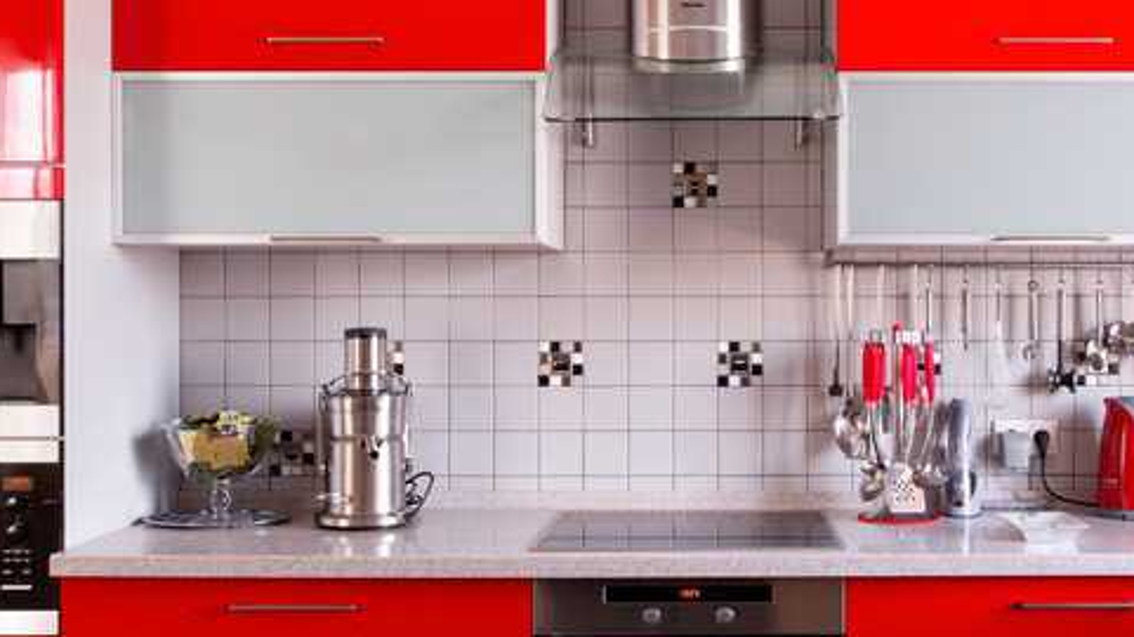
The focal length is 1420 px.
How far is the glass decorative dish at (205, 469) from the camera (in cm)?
292.0
